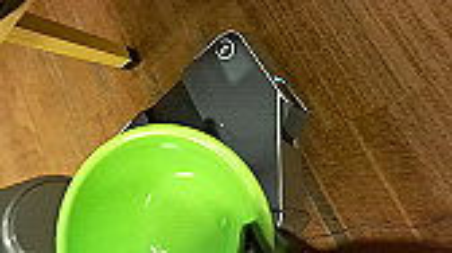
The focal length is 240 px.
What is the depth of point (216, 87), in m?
0.681
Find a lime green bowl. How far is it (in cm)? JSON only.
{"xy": [162, 195], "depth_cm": 18.8}
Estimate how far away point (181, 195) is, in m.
0.185
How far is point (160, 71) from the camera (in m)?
1.123
